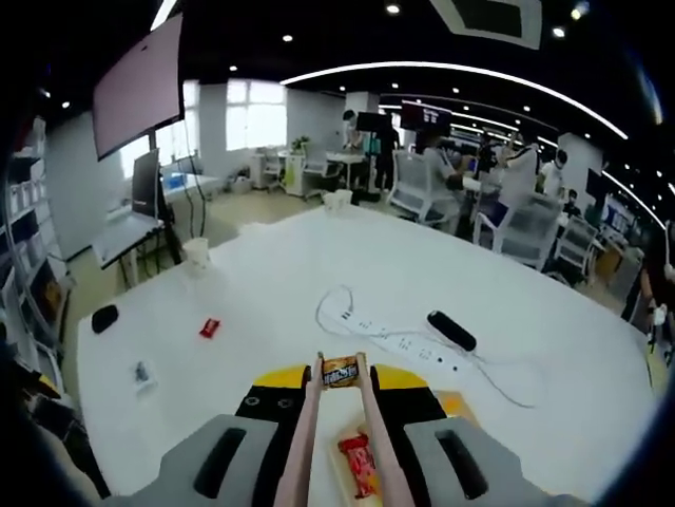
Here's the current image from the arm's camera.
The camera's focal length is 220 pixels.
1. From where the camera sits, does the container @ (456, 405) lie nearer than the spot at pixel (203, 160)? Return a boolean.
true
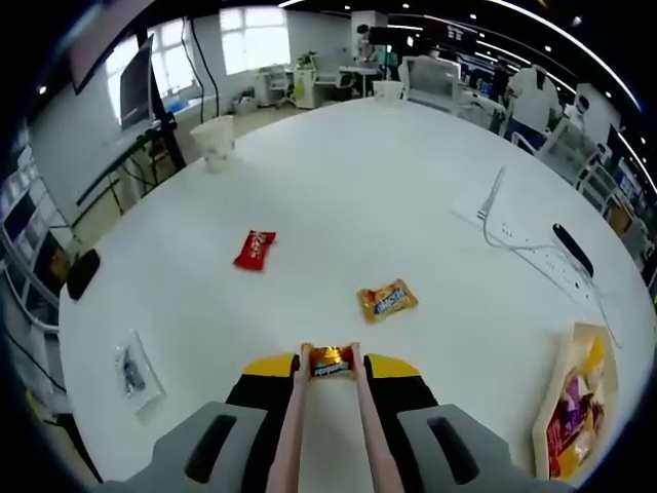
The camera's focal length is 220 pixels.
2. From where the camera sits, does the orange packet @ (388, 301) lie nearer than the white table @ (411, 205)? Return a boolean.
true
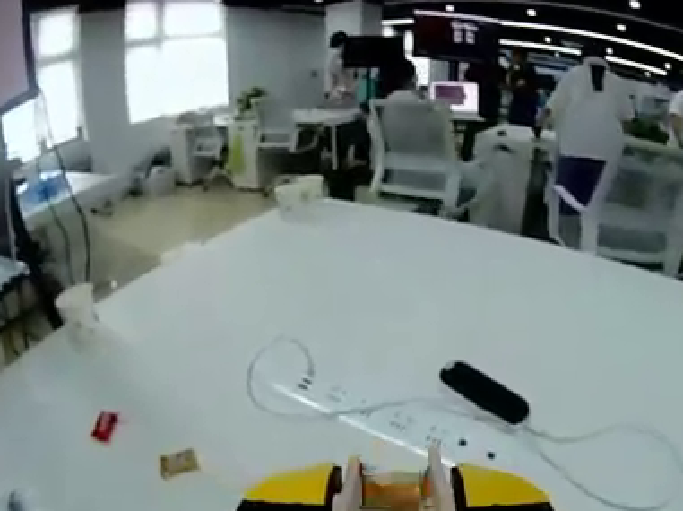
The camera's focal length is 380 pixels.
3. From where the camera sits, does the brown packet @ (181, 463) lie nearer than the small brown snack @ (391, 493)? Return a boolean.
false
